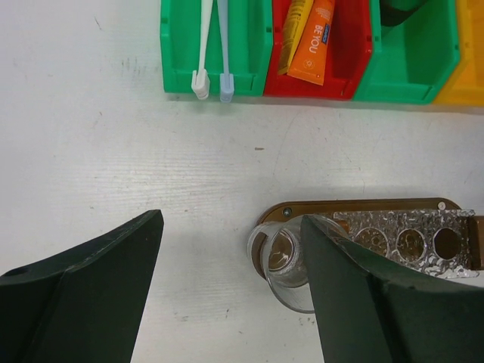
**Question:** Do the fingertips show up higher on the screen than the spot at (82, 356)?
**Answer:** yes

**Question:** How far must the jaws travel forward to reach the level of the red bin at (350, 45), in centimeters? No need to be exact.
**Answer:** 29

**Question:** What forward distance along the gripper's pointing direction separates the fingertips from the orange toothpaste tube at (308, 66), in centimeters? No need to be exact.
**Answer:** 26

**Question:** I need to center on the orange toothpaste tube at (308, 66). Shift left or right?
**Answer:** right

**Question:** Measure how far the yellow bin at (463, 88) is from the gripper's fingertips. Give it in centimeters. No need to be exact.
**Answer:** 43

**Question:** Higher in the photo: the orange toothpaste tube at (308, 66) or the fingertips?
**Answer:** the orange toothpaste tube at (308, 66)

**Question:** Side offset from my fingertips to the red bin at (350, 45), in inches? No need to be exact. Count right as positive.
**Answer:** +5

